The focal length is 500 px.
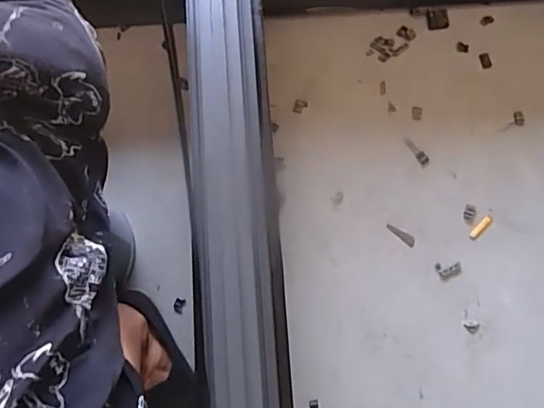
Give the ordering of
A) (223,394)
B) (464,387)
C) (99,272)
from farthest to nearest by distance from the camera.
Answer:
1. (464,387)
2. (223,394)
3. (99,272)

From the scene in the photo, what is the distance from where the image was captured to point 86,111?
32.3 centimetres

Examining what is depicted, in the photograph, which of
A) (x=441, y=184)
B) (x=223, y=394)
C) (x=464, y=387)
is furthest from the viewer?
(x=441, y=184)

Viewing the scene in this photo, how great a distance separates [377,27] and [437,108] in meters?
0.14

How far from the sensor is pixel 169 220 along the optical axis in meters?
0.65

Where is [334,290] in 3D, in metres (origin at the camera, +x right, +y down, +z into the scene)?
(0.079, 0.109, 0.630)

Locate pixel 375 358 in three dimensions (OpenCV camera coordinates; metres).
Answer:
(0.126, 0.189, 0.611)

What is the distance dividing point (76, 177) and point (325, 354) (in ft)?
1.32

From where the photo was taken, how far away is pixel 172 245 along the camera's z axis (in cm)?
64.4

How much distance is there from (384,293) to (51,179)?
0.45 meters

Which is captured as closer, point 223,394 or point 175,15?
point 223,394

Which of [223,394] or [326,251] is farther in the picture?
[326,251]

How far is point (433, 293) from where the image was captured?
632mm

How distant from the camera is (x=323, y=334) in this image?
2.023 ft

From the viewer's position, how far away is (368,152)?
0.68m

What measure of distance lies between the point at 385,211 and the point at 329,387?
23.2 cm

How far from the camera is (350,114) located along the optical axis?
2.265 ft

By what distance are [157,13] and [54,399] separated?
0.56m

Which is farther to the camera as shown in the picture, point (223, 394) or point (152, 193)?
point (152, 193)

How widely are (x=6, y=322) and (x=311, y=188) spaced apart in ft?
1.56

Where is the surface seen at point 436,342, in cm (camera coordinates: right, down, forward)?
(20.3, 17.1, 61.7)

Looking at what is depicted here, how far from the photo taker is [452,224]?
2.132 ft

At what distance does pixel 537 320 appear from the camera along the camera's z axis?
0.62 m
